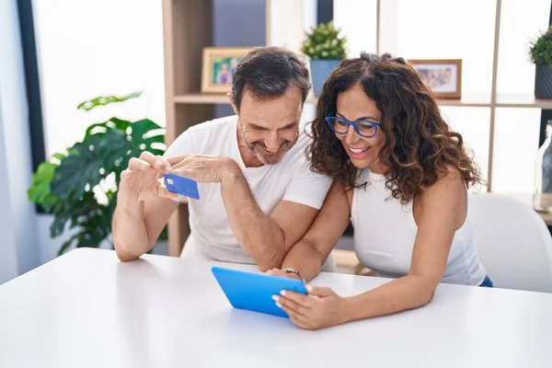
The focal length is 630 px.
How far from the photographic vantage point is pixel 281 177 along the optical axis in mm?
1911

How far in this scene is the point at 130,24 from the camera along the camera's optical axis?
11.1ft

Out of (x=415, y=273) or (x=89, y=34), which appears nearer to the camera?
(x=415, y=273)

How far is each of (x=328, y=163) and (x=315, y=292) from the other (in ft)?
1.73

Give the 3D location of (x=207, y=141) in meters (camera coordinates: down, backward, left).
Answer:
(-0.14, -1.99, 0.22)

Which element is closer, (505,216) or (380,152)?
(380,152)

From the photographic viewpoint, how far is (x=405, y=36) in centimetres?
282

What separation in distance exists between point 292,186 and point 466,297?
2.03 ft

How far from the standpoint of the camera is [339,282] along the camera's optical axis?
1556 mm

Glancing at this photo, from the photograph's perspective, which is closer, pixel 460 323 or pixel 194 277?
pixel 460 323

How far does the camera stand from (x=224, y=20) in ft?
9.93

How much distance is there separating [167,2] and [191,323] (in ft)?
5.40

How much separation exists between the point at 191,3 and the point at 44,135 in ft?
4.41

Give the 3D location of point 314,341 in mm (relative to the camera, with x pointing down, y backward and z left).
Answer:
(314, -1249, -76)

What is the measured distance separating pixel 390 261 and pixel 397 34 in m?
1.41

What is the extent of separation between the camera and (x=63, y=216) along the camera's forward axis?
3.07 m

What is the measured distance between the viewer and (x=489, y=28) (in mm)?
2688

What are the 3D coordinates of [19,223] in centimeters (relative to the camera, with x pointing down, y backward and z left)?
(22, -348, 142)

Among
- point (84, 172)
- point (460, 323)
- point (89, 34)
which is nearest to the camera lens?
point (460, 323)

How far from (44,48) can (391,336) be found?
292cm

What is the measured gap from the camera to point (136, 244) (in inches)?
67.9

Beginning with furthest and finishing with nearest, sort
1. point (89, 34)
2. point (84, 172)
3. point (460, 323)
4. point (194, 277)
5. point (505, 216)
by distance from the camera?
point (89, 34), point (84, 172), point (505, 216), point (194, 277), point (460, 323)

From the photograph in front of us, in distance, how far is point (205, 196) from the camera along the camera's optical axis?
195cm
